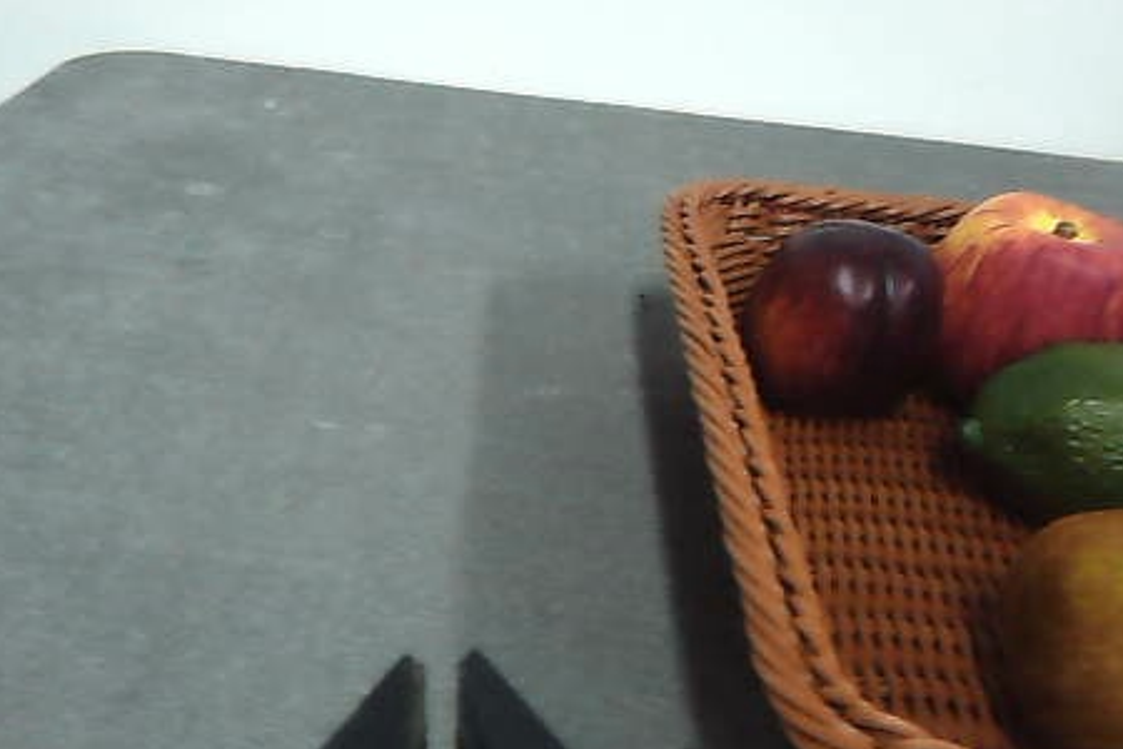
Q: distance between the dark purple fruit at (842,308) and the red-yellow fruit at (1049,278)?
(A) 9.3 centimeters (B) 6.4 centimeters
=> B
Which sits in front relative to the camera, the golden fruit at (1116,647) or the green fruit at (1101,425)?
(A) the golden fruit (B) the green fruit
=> A
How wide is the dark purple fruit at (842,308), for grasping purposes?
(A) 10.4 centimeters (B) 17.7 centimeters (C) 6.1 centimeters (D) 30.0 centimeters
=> C
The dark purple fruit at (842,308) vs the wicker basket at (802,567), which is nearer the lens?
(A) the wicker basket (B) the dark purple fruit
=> A
